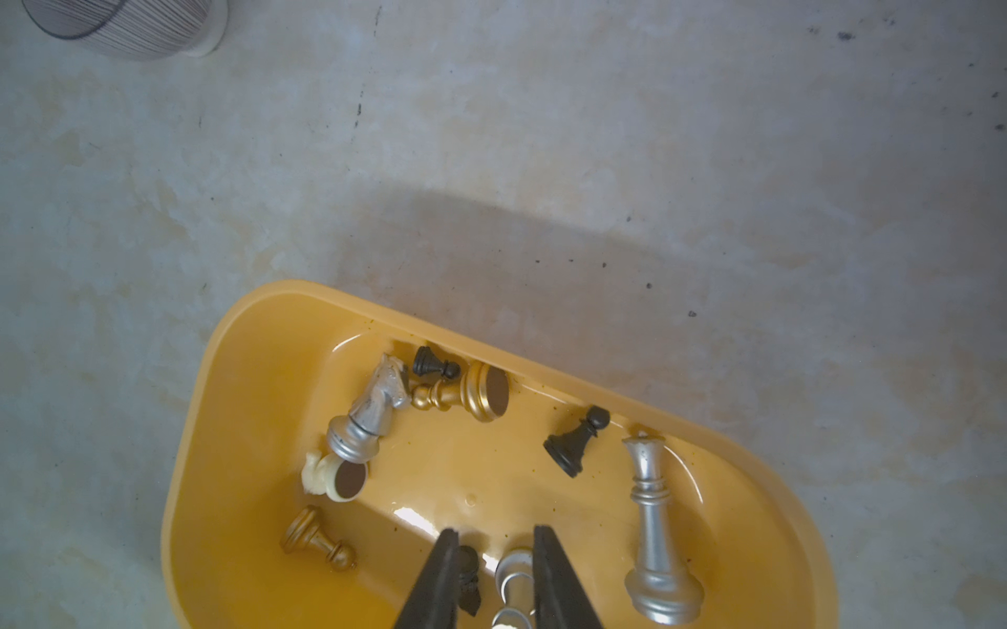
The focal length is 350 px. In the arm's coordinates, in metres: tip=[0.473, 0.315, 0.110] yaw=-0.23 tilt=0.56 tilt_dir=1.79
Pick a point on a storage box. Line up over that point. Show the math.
Storage box: at (234, 370)
Where the gripper would land: (542, 446)
Gap right in the image ≈ -0.137 m
Gap up in the image ≈ 0.033 m
Image right, in the arm's axes = (cos(yaw), sin(yaw)) = (cos(-0.23), sin(-0.23)) = (0.974, -0.228)
Image up, in the arm's axes = (-sin(yaw), cos(yaw)) = (0.228, 0.974)
Move = gap right · image right + gap up · image up = -0.137 · (0.974, -0.228) + 0.033 · (0.228, 0.974) = (-0.126, 0.063) m
Target = tip + move = (0.473, 0.315) + (-0.126, 0.063) = (0.347, 0.378) m
Length of the move = √((-0.126)² + 0.063²) = 0.141 m
Already lined up (within 0.02 m)? 0.141 ≥ 0.02, so no
